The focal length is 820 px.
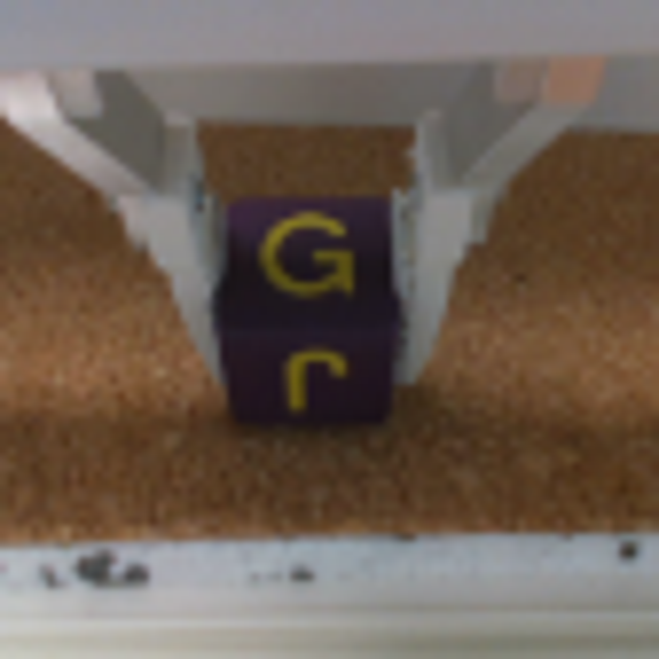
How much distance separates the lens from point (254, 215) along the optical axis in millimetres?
177

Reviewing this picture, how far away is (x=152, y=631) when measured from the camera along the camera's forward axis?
0.504 ft

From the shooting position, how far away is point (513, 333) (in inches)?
9.13

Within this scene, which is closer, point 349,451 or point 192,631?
point 192,631

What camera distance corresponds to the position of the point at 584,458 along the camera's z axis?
0.181 meters

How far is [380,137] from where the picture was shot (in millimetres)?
404

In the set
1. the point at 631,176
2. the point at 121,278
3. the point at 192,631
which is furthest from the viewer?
the point at 631,176

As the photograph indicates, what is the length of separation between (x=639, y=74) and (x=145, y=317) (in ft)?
0.995

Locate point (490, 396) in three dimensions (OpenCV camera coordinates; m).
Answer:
(0.037, 0.016, 0.202)

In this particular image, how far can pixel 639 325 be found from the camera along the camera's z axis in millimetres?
239

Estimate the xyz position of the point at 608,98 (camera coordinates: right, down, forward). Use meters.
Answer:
(0.137, -0.119, 0.423)

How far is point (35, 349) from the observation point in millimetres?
214

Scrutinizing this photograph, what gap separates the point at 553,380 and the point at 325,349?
0.232 feet

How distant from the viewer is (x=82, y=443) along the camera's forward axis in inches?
7.06

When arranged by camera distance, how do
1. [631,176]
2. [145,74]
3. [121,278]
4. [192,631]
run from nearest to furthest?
1. [192,631]
2. [121,278]
3. [631,176]
4. [145,74]

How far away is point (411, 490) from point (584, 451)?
1.67 inches

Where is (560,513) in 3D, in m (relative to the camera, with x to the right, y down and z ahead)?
(0.045, 0.037, 0.166)

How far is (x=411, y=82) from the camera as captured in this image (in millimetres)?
422

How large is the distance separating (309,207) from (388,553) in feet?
0.242

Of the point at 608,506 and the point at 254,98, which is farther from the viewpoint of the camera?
the point at 254,98

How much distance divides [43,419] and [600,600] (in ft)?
0.407

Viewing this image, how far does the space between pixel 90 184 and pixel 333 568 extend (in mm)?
220

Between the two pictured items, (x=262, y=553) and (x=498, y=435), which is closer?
(x=262, y=553)
